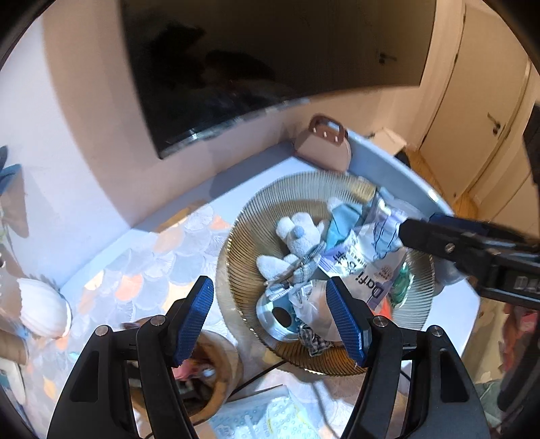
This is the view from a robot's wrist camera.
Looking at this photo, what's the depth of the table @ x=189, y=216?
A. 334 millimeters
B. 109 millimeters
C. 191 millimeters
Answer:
A.
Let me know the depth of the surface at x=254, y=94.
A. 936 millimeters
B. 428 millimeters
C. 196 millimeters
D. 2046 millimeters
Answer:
C.
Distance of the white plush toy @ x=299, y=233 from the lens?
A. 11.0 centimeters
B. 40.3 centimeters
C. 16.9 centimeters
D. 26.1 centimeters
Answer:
D.
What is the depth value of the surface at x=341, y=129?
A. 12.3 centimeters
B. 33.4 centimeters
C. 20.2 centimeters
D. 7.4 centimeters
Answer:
B.
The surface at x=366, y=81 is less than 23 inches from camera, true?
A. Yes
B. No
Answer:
A.
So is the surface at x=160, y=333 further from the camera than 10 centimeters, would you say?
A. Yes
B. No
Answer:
B.
